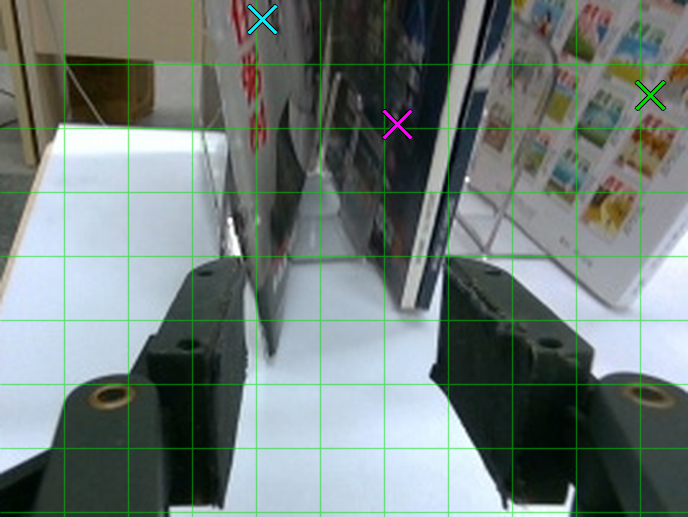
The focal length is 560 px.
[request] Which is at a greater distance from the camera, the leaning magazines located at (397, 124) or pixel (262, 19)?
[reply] leaning magazines located at (397, 124)
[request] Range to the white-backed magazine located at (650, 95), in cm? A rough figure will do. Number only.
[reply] 30
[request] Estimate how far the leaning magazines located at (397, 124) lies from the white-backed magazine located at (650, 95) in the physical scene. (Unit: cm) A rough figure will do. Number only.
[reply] 14
